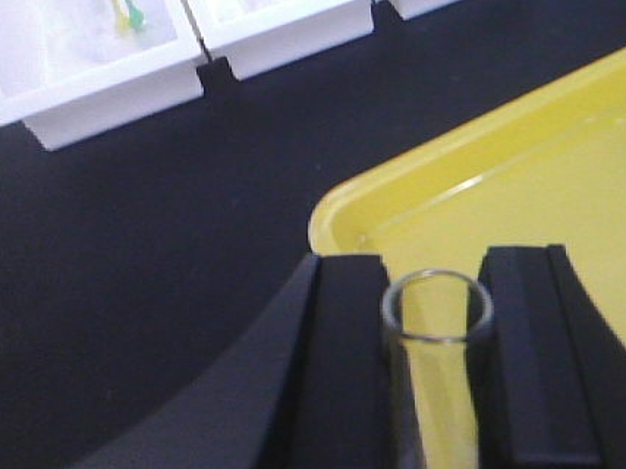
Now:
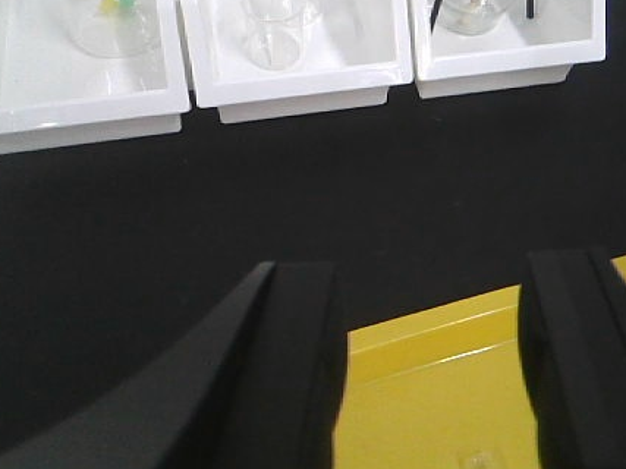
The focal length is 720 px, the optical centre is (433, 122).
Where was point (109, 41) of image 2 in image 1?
[128, 49]
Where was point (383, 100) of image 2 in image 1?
[370, 26]
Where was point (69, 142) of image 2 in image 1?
[111, 123]
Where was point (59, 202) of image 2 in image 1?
[112, 167]
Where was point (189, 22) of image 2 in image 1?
out of view
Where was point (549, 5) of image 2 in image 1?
out of view
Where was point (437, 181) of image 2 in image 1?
[433, 68]
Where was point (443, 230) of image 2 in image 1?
[448, 98]
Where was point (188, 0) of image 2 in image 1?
out of view
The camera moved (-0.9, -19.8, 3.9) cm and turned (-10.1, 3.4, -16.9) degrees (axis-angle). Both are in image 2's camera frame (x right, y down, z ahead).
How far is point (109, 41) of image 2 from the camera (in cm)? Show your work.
Match in image 1: (128, 49)
Lens distortion: small
Corrected for the turn = (128, 49) rotated by (10.1, -3.4, 16.9) degrees = (118, -185)
Parallax in y = -185 - 41 = -226 px
Pixels from centre = -185 - 122 = -307 px
Depth = (focal length · move down - pixels from centre · move ahead) / parallax = (720 · (-19.8) - (-307) · 3.9) / (-226) = (-14256 - (-1197.3)) / (-226) = -13058.7 / (-226) = 57.8 cm
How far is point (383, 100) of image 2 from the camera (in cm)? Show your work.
Match in image 1: (370, 26)
Lens distortion: small
Corrected for the turn = (370, 26) rotated by (10.1, -3.4, 16.9) degrees = (375, -128)
Parallax in y = -128 - 100 = -228 px
Pixels from centre = -128 - 122 = -250 px
Depth = (focal length · move down - pixels from centre · move ahead) / parallax = (720 · (-19.8) - (-250) · 3.9) / (-228) = (-14256 - (-975)) / (-228) = -13281 / (-228) = 58.2 cm
